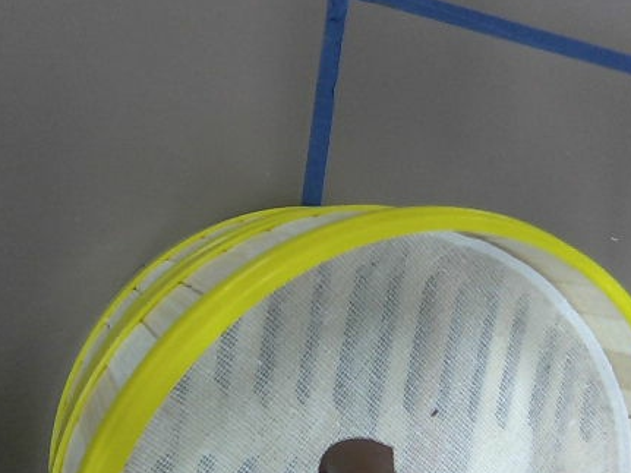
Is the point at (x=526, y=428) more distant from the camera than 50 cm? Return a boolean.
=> False
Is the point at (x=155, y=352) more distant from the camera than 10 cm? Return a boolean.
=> True
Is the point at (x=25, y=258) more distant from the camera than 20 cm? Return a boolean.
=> True
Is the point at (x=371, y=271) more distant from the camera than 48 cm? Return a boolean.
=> False
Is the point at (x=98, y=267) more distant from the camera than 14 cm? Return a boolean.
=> True
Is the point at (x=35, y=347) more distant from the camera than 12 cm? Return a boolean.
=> True
